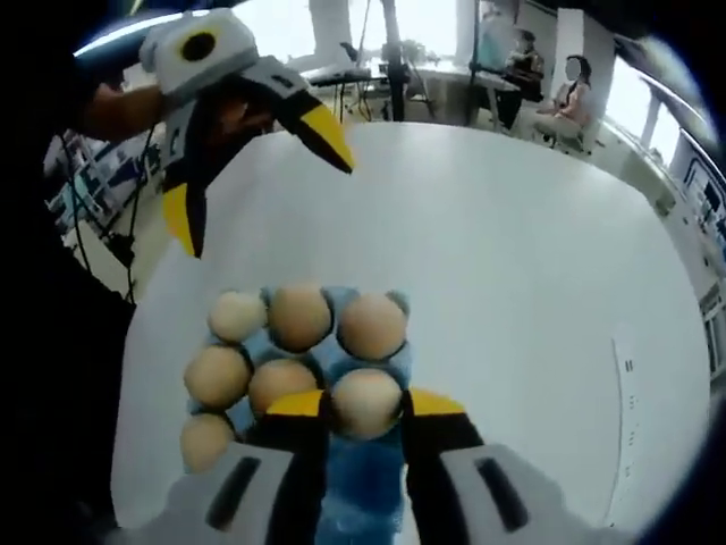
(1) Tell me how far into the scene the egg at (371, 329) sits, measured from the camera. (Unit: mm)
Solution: Around 129mm
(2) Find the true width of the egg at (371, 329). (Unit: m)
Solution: Around 0.039m
